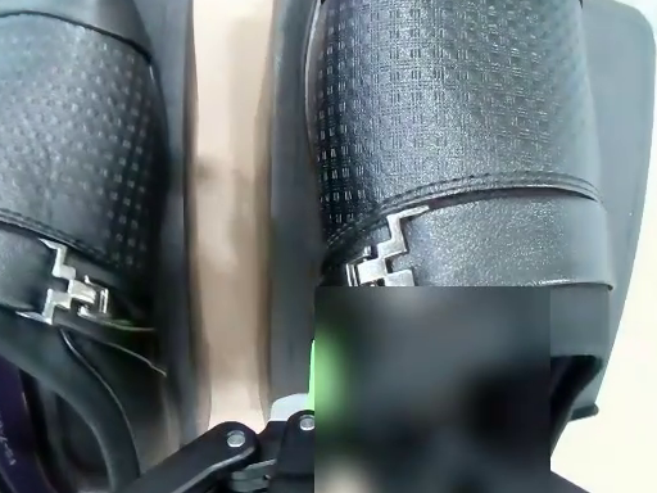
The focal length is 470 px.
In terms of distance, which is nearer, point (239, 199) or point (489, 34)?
point (489, 34)

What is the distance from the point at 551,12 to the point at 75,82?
0.492 ft

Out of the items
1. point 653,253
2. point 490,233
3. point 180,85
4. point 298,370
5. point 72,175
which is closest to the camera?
point 490,233

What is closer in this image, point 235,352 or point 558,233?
point 558,233

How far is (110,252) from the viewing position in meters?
0.135

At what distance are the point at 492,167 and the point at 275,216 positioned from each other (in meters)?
0.107

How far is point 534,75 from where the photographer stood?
0.112 meters

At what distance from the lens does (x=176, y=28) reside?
16.5cm

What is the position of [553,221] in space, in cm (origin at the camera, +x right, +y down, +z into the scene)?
(5.6, -0.6, 10.7)

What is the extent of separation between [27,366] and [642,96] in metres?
0.299

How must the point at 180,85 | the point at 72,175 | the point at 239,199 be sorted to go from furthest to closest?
the point at 239,199 > the point at 180,85 > the point at 72,175

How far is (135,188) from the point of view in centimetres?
14.6

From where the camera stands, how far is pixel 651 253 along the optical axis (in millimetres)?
339

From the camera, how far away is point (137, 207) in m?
0.147

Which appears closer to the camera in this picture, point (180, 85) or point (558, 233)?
point (558, 233)

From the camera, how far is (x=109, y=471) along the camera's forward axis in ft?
0.414

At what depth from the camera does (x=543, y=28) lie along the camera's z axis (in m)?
0.113

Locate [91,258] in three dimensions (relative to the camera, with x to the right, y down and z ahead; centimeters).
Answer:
(-7.1, 0.4, 12.7)

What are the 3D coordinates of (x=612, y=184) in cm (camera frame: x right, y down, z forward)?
(15.5, -3.4, 21.9)

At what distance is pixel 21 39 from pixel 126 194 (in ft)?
0.223

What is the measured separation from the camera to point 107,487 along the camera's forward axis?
0.174m

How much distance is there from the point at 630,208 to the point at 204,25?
286 millimetres

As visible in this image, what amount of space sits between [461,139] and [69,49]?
12.7cm
